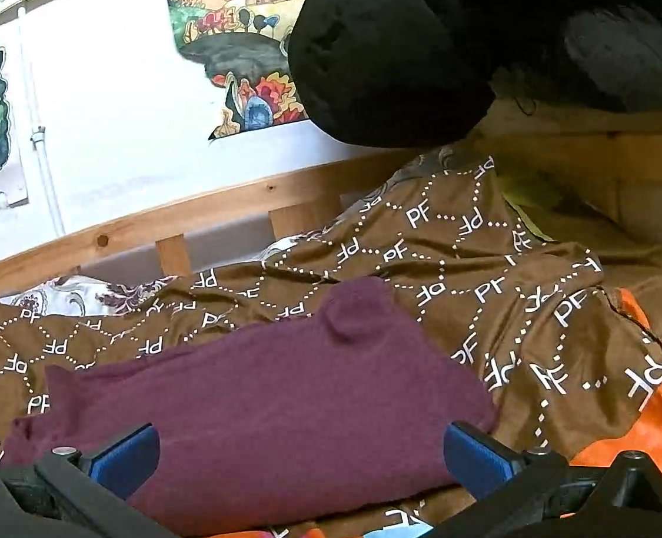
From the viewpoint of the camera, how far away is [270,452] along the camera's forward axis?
280 millimetres

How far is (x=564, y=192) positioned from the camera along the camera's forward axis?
0.509 metres

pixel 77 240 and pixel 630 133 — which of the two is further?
pixel 77 240

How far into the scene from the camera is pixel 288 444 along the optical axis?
0.946ft

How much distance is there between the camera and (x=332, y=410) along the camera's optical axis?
0.321m

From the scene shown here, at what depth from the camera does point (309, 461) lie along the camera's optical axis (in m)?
0.264

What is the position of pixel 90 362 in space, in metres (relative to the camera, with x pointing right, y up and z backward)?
(-0.299, -0.111, -0.483)

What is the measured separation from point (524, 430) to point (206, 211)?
575 millimetres

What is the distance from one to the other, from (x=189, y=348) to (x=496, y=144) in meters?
0.555

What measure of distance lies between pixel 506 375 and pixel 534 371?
1.27 inches

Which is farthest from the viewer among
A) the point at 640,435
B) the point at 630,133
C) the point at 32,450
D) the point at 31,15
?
the point at 31,15

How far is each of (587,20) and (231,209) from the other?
56.8 cm

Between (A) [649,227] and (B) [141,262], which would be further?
(B) [141,262]

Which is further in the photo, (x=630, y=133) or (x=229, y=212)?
(x=229, y=212)

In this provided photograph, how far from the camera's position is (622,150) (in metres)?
0.421

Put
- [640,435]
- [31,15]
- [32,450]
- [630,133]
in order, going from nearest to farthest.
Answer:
[640,435] < [32,450] < [630,133] < [31,15]

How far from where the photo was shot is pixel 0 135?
0.617 metres

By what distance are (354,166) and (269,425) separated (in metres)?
0.504

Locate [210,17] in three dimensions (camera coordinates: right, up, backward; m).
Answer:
(-0.204, 0.460, -0.680)

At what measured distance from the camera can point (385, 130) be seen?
50.4 cm

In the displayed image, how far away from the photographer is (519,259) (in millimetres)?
403

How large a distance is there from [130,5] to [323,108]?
47.4 centimetres

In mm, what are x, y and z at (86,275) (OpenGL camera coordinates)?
(-406, -2, -656)
